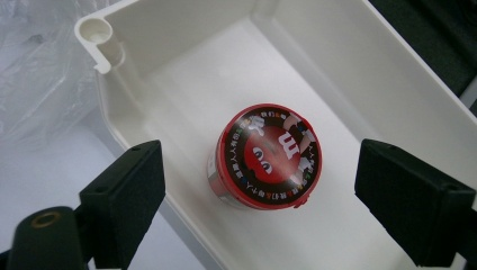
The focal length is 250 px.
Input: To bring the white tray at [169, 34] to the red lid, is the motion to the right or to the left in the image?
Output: right
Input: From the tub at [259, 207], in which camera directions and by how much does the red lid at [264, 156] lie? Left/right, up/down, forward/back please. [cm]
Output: right by 0.4, up by 2.9, forward by 0.4
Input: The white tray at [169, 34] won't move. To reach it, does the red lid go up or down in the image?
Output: up
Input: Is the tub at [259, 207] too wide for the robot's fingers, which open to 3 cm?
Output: yes
